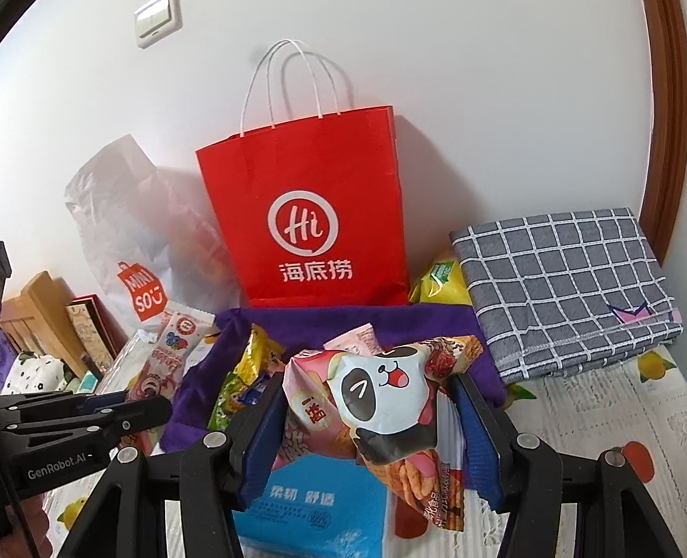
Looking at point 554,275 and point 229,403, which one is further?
point 554,275

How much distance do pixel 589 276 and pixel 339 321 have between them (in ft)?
1.18

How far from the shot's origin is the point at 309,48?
0.34 m

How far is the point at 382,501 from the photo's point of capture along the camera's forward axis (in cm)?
17.6

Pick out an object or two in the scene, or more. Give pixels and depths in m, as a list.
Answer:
- folded grey checked cloth (564,288): 0.339 m
- yellow packet (439,280): 0.400 m
- blue tissue pack (314,507): 0.178 m
- crumpled panda snack bag (386,400): 0.089 m

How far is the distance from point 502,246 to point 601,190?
0.22 metres

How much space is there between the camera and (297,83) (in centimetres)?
36.5

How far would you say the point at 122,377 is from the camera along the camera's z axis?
0.41 m

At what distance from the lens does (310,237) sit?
1.201 feet

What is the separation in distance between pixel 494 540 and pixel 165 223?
49.8cm

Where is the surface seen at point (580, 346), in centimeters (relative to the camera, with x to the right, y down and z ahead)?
(26.6, 7.3, 27.4)

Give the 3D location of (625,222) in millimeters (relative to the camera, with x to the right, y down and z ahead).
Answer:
(445, -101, 345)

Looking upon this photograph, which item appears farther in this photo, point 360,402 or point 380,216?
point 380,216

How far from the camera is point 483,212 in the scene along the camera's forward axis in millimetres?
429

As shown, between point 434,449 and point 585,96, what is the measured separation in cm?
50.7

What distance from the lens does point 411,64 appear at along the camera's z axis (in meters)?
0.33

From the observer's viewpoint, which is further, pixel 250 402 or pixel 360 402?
pixel 250 402

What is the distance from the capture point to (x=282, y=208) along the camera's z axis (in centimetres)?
35.0
